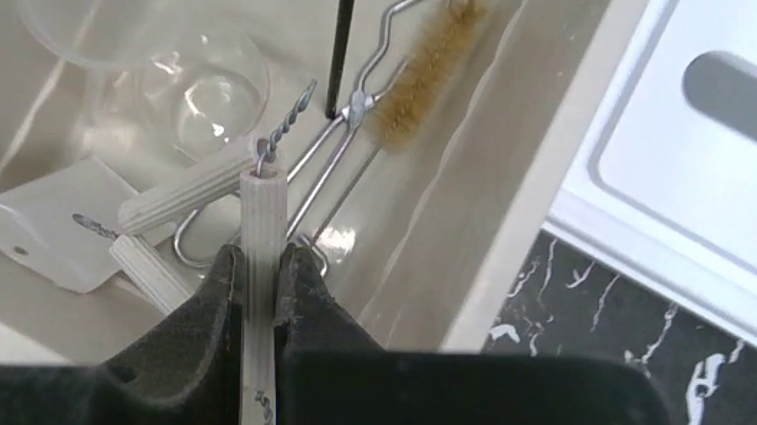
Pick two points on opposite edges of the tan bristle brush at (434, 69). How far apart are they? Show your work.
Real size: about 2.5 cm
Opposite edges: (409, 54), (451, 80)
Size in pixels = sqrt((451 - 409)^2 + (80 - 54)^2) = 49 px
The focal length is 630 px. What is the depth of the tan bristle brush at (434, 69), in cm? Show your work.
Depth = focal length * real size / size in pixels = 630 * 2.5 / 49 = 32.1 cm
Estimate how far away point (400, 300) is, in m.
0.281
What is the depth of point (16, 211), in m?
0.258
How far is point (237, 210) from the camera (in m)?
0.323
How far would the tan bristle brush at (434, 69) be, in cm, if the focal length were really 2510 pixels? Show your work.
Depth = focal length * real size / size in pixels = 2510 * 2.5 / 49 = 128.1 cm
